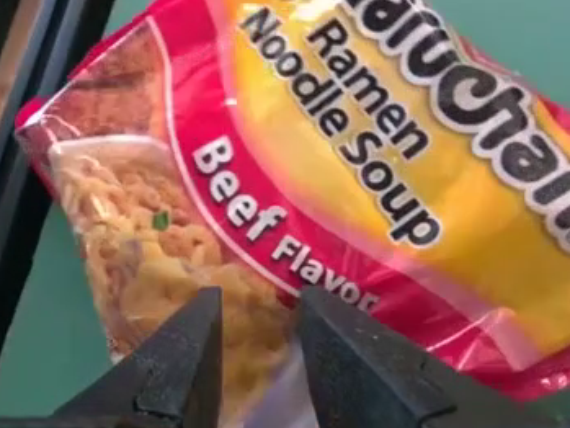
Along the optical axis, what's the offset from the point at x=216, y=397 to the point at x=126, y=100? 4.2 cm.
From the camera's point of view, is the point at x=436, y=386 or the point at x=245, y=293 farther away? The point at x=245, y=293.
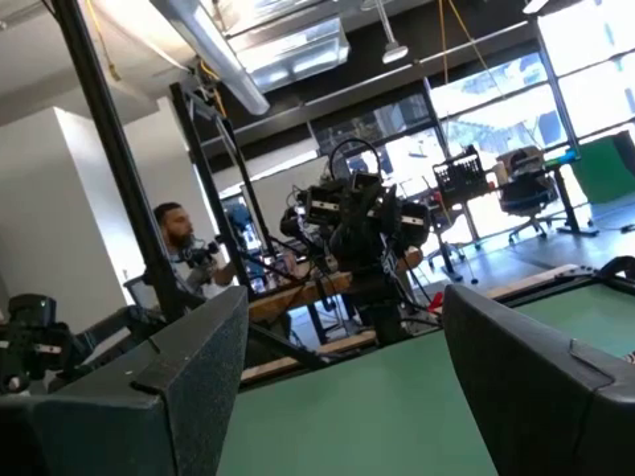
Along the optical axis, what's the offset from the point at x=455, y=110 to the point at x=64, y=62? -129.4 cm.
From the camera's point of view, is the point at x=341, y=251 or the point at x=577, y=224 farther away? The point at x=577, y=224.
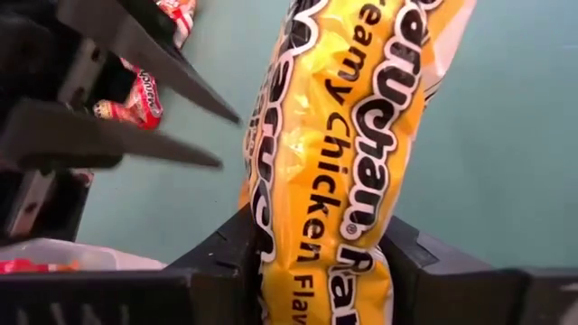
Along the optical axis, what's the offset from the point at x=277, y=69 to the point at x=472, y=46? 6.8 cm.
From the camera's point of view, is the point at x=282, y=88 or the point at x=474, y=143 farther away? The point at x=474, y=143.
